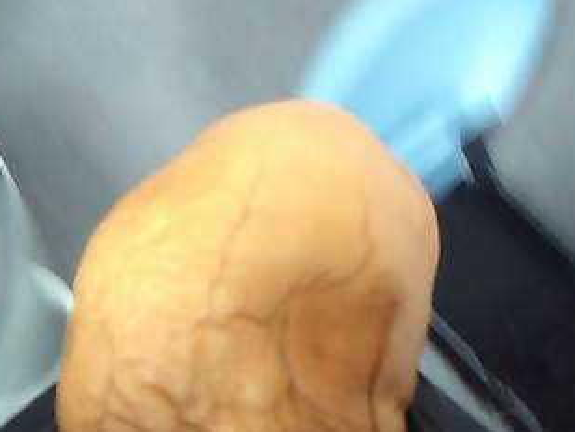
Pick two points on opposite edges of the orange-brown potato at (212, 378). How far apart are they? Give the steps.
True size ~ 4.5 cm
Opposite edges: (64, 362), (412, 401)
Apparent size = sqrt((412 - 64)**2 + (401 - 362)**2) = 350 px
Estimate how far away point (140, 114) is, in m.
0.577
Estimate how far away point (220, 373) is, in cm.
9.7
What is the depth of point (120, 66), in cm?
59.1
